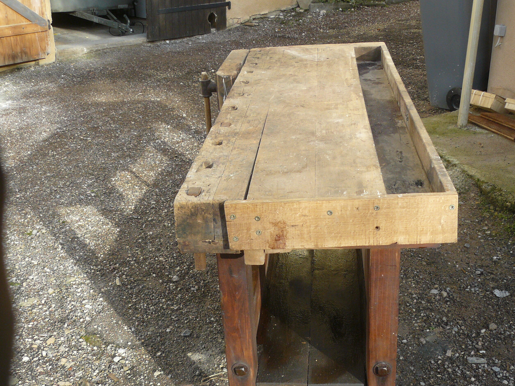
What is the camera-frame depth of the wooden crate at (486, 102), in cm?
451.5
